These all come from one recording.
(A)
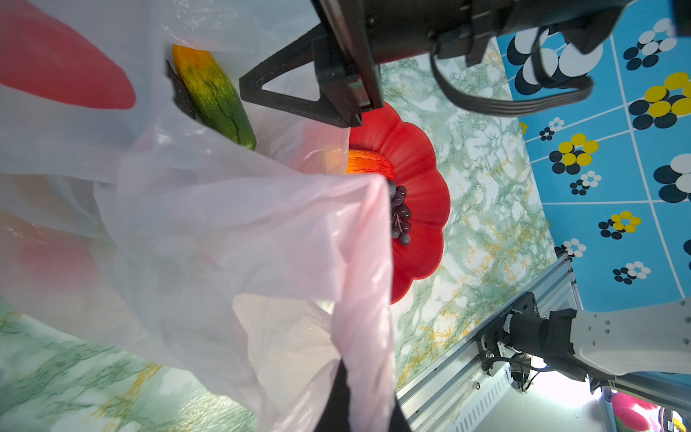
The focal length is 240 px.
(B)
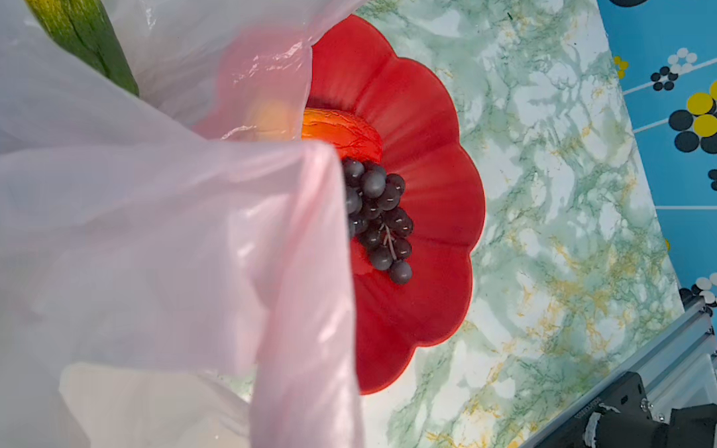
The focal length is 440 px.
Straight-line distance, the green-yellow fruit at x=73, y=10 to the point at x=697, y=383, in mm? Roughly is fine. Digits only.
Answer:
824
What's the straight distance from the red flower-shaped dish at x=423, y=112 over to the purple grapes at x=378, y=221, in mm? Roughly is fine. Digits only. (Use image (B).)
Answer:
97
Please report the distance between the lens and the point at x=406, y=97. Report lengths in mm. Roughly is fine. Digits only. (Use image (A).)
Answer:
446
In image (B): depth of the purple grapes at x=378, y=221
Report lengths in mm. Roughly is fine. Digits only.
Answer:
363
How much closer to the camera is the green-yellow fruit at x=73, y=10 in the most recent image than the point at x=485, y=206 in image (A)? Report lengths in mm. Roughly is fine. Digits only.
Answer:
311
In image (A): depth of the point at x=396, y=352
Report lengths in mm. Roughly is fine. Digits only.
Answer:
361
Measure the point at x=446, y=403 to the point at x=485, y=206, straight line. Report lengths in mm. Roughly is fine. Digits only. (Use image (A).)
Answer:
346
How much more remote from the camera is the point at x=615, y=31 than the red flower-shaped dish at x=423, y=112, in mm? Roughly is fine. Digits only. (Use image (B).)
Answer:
339
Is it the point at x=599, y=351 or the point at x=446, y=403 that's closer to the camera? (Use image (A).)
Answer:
point at x=599, y=351
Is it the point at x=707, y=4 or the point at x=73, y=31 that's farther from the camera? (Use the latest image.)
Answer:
point at x=707, y=4
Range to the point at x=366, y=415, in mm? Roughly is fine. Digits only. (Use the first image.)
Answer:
58
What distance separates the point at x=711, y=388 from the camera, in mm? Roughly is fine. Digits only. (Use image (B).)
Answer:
702
